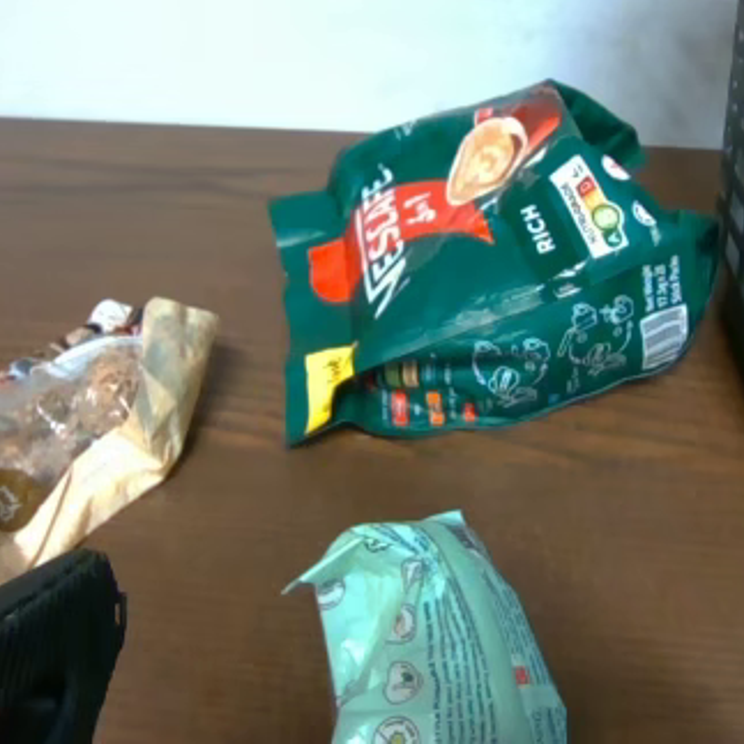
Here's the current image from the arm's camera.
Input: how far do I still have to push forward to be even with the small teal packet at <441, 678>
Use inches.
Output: 2.7 inches
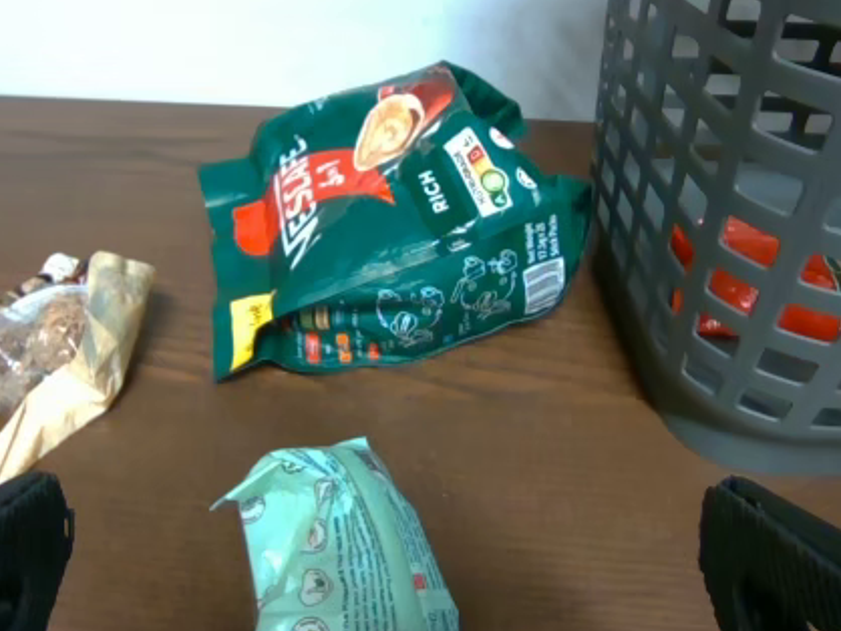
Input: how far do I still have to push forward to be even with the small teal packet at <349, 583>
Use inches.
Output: 2.7 inches
